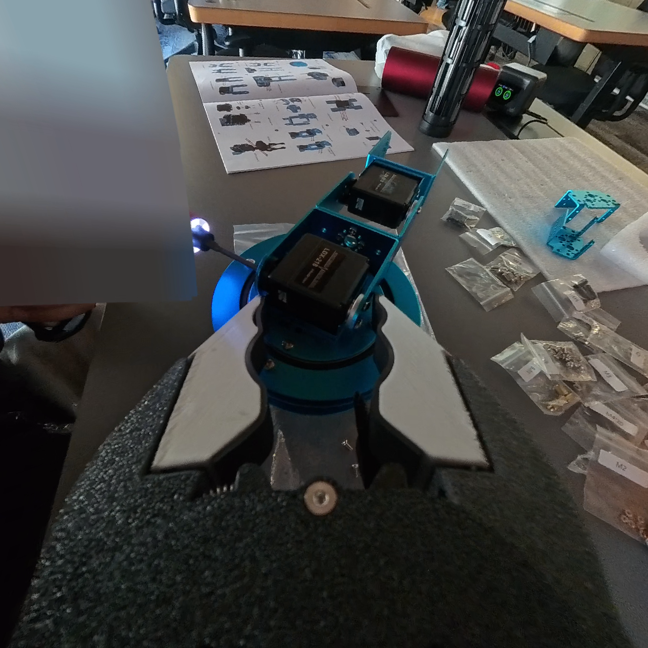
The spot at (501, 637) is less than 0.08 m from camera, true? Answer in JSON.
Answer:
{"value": true}
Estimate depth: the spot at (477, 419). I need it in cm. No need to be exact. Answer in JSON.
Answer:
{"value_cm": 7}
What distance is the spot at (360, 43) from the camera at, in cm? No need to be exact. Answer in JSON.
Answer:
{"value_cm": 93}
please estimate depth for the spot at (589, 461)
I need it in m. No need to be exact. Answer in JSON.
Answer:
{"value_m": 0.19}
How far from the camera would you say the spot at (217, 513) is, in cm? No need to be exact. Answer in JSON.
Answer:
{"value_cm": 5}
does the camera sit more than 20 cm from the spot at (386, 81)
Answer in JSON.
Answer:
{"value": true}
